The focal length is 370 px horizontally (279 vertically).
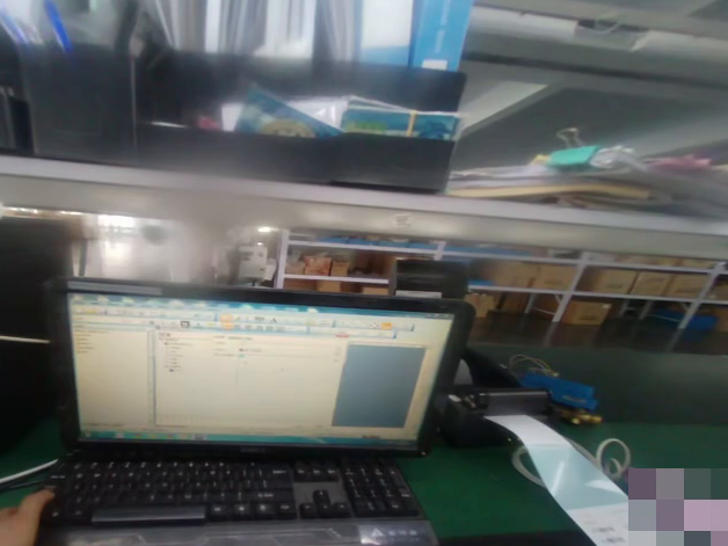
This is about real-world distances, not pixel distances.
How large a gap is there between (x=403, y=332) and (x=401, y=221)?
155 mm

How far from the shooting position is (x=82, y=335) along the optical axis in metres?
0.32

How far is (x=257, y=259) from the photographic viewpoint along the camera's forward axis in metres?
1.05

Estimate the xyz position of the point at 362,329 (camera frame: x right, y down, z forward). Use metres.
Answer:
(-0.003, 0.084, 0.407)

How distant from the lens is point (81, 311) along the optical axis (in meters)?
0.32

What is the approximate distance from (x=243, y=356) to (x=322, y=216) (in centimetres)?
21.1

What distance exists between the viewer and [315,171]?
342mm

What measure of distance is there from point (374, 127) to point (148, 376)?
14.96 inches

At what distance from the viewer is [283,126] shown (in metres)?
0.32

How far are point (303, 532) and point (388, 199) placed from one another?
45.3cm

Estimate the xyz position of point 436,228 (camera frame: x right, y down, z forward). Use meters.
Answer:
(0.068, -0.056, 0.415)

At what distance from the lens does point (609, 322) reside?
722.6cm

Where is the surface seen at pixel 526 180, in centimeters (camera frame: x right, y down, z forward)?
(13.7, -10.3, 39.2)

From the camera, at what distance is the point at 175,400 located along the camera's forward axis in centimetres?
35.8

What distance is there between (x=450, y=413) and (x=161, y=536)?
453mm

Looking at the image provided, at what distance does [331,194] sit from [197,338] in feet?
0.76

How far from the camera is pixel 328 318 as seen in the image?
396 millimetres

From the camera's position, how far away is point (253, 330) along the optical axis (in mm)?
375
